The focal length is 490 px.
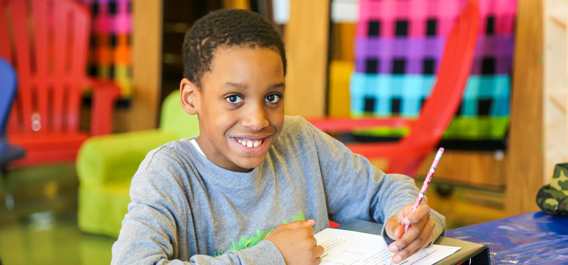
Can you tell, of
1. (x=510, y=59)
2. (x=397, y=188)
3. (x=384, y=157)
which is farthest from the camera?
(x=510, y=59)

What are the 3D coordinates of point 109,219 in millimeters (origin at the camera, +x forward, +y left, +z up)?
(2156, 764, -381)

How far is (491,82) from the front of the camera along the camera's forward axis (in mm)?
2195

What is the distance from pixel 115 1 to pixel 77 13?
44 cm

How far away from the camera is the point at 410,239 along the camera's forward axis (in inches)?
27.4

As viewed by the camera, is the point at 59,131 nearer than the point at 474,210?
No

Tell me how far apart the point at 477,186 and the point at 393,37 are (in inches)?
33.1

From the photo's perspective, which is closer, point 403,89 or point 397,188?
point 397,188

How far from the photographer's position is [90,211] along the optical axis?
222cm

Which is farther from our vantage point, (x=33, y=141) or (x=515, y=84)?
(x=33, y=141)

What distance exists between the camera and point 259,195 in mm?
840

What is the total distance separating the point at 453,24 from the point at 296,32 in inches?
30.8

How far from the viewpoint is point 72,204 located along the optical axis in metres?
2.87

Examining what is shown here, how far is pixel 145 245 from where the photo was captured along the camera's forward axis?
62cm

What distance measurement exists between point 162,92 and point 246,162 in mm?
2888

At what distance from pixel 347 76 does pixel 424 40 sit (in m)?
0.56

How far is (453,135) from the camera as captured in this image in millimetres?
2309

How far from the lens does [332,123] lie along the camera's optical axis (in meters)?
1.99

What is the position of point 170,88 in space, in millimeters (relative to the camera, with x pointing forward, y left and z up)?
(3602, 827, 324)

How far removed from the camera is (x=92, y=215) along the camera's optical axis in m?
2.22

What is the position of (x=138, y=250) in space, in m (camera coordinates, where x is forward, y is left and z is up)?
(0.61, 0.18, -0.15)

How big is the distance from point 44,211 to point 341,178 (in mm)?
2253

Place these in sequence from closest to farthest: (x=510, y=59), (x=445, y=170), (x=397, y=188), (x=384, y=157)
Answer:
(x=397, y=188)
(x=384, y=157)
(x=510, y=59)
(x=445, y=170)
